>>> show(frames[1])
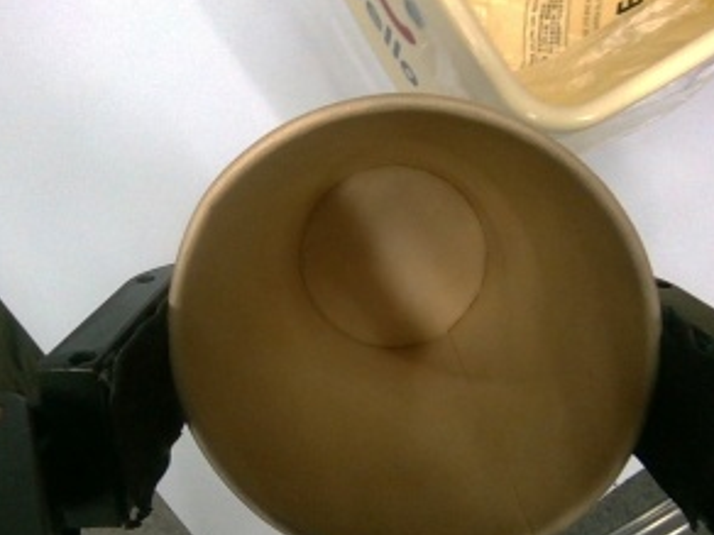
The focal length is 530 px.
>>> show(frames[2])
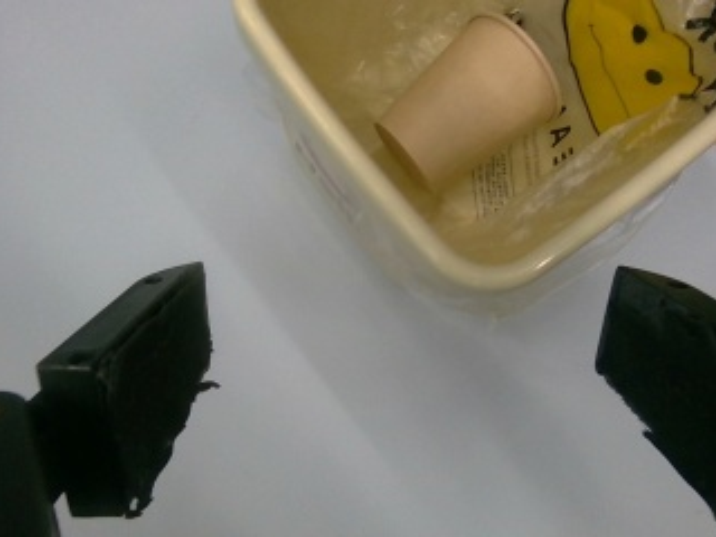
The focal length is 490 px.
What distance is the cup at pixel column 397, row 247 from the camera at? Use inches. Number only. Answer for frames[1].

6.0

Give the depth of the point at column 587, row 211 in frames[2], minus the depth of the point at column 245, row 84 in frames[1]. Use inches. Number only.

-5.5

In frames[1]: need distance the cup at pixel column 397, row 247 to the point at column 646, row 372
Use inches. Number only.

3.2

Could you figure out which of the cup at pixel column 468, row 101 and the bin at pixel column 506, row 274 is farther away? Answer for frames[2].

cup

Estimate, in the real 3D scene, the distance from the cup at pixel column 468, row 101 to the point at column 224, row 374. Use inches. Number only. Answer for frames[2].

8.1

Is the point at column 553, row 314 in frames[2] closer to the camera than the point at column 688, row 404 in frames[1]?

no

